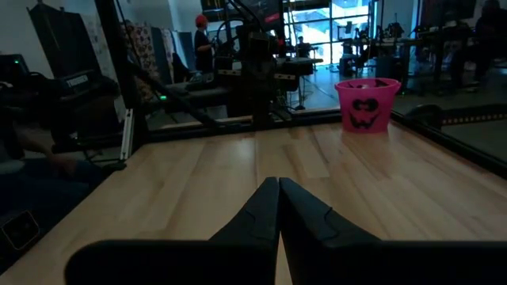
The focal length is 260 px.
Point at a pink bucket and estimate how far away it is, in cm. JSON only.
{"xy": [367, 94], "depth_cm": 60.1}
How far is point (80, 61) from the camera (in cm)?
274.9
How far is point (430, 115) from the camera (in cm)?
65.1
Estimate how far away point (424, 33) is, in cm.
399.1
